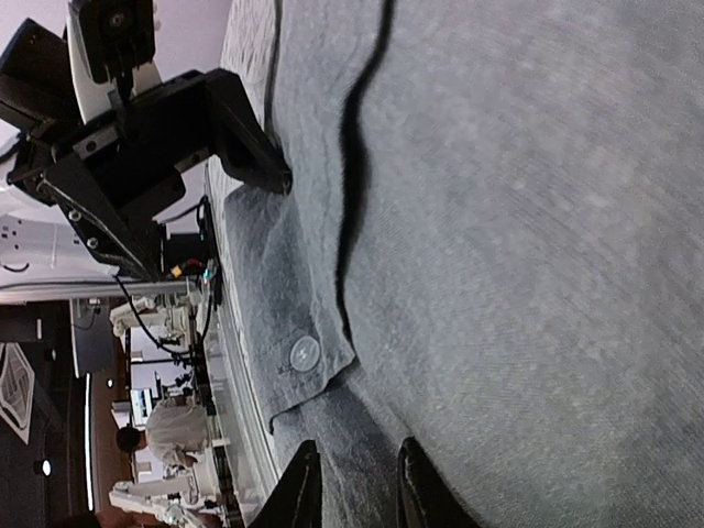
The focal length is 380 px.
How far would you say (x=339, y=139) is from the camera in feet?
0.409

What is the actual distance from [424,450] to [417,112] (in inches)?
3.44

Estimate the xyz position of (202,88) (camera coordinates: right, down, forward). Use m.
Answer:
(-0.082, -0.094, 0.179)

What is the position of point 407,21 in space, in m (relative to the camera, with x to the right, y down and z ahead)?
(0.015, -0.069, 0.092)

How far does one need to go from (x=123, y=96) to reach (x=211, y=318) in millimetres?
497

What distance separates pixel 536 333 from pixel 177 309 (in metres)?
1.509

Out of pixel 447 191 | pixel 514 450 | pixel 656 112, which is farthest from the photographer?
pixel 447 191

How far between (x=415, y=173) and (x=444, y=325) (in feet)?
0.128

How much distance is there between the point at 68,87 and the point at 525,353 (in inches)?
10.11

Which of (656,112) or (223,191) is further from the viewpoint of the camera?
(223,191)

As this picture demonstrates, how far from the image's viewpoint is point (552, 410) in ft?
0.187

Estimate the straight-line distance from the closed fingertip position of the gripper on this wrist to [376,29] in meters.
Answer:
0.127

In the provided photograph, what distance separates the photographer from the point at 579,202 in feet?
0.177

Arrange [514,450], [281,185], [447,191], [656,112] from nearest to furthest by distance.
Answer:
[656,112] < [514,450] < [447,191] < [281,185]

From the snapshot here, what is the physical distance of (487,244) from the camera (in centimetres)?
7.4

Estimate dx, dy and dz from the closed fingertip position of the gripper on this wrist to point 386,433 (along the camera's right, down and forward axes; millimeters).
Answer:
(8, -2, 9)

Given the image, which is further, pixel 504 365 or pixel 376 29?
pixel 376 29

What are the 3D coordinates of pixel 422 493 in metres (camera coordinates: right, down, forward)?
(0.014, 0.047, 0.066)

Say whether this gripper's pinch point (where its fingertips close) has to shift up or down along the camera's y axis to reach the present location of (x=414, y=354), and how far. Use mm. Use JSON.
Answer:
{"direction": "up", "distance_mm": 29}

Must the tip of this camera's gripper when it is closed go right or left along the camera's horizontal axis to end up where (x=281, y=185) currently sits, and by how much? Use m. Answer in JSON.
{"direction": "left", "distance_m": 0.034}

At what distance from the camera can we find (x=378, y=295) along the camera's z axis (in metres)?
0.108

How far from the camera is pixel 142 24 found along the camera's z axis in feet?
0.425

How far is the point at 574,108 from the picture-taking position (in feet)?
0.173

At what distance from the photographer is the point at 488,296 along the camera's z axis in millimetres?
74

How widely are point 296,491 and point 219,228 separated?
0.452 meters

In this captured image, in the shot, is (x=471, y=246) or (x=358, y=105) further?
(x=358, y=105)

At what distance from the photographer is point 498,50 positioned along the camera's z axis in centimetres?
6.5
